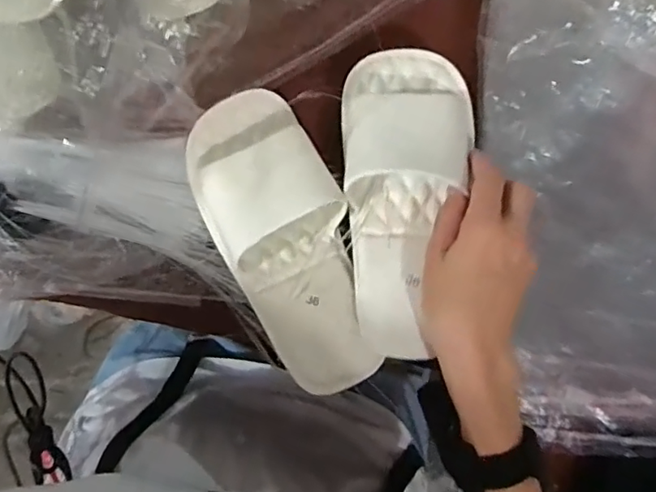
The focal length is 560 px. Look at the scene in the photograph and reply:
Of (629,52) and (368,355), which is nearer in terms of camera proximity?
(368,355)

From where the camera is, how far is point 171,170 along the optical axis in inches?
16.95

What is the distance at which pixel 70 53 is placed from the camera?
0.395m

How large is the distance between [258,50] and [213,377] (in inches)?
13.60

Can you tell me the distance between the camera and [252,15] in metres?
0.468

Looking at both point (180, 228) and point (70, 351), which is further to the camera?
point (70, 351)

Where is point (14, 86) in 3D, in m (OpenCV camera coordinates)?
(-0.227, -0.116, 0.388)

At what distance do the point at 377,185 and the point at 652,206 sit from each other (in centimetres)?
22.8

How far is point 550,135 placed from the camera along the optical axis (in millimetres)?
472

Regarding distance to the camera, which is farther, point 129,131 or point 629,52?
point 629,52

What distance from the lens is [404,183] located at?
0.428 metres

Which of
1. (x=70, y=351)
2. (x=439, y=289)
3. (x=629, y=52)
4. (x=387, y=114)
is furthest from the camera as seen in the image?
(x=70, y=351)

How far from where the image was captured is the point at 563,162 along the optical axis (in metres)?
0.467

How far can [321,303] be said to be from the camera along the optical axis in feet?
1.400

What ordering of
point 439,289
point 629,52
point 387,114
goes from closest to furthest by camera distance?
point 439,289 < point 387,114 < point 629,52

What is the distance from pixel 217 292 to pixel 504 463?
0.235 metres

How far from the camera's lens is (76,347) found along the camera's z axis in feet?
3.913

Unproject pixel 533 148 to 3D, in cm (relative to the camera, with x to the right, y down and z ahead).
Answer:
(16.7, -7.9, 46.9)

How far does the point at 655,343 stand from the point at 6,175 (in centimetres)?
51.6

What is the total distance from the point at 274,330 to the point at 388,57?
23.2cm

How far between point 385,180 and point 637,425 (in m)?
0.267

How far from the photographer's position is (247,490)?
1.536 feet

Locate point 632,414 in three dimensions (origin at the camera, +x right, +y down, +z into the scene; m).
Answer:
(0.230, 0.128, 0.439)
